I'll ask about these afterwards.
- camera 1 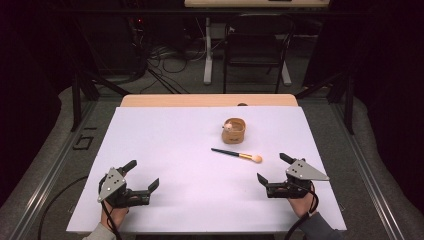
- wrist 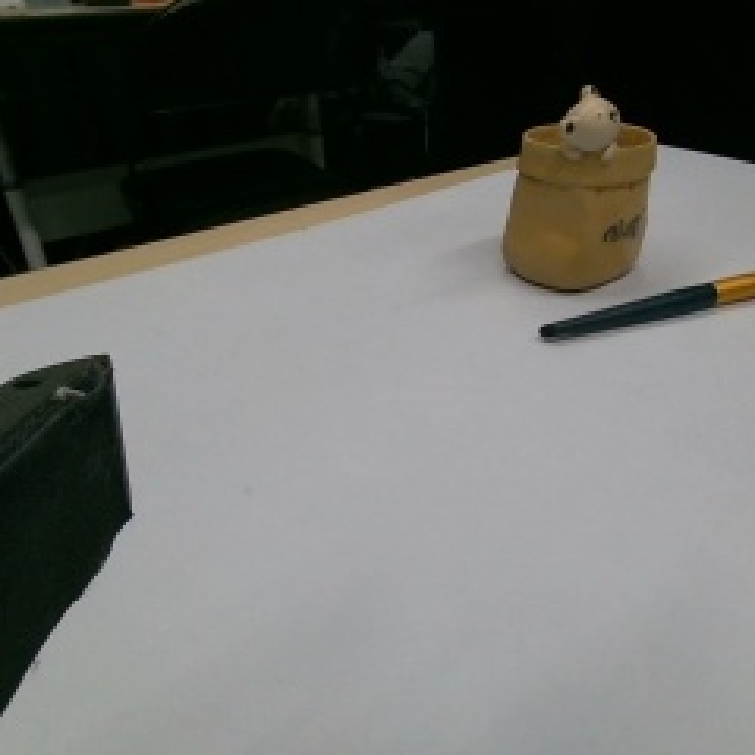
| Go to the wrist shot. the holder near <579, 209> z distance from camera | 362 millimetres. |
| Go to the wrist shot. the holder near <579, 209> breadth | 73 millimetres. |
